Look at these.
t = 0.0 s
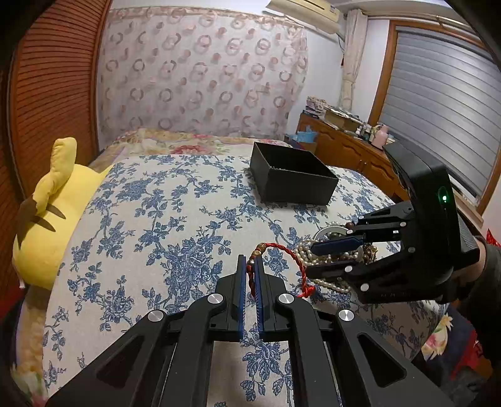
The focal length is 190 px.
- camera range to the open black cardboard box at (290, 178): 11.2 inches
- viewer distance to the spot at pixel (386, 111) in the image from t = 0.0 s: 58.2 inches
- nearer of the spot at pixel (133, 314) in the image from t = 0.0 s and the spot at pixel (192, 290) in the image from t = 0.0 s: the spot at pixel (133, 314) in the image from t = 0.0 s
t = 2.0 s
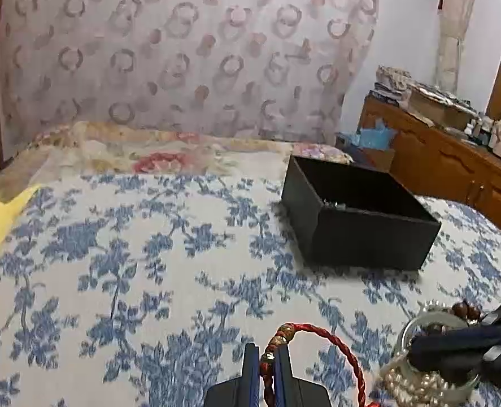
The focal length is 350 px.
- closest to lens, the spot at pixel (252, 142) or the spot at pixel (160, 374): the spot at pixel (160, 374)
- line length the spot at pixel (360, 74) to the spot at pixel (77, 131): 73.7 inches
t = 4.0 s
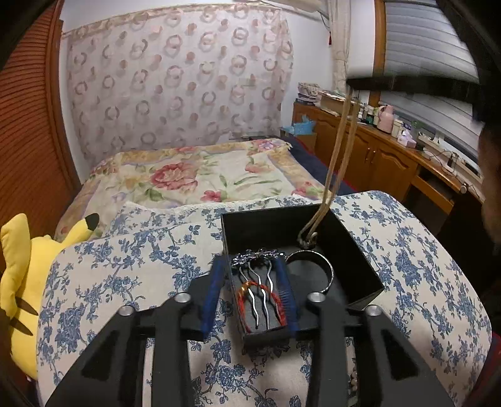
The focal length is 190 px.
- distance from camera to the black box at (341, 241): 7.8 inches
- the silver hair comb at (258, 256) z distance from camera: 8.4 inches
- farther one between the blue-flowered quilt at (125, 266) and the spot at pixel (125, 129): the spot at pixel (125, 129)
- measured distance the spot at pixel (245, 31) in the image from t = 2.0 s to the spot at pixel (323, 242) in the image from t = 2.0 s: 78.8 inches
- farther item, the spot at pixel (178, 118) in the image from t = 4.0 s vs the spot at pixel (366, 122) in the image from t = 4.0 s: the spot at pixel (178, 118) in the image from t = 4.0 s
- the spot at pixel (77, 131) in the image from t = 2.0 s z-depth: 48.2 inches
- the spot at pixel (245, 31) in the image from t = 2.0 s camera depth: 77.1 inches
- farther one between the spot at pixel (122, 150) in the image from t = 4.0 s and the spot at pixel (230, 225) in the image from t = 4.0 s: the spot at pixel (122, 150) in the image from t = 4.0 s
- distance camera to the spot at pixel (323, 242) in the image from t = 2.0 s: 11.5 inches
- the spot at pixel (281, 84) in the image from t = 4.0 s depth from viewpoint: 67.4 inches
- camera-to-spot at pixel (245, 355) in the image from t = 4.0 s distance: 5.5 inches
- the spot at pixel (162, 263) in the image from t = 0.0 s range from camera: 7.1 inches
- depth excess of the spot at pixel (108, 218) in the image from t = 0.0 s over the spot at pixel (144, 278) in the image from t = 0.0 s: 1.9 inches
